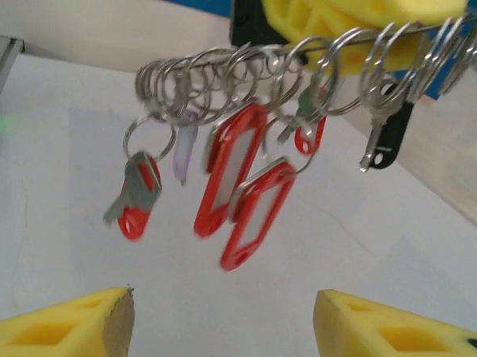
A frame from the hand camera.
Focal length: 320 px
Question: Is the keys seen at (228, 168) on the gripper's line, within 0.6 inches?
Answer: No

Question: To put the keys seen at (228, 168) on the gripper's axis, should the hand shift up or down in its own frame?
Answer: Up

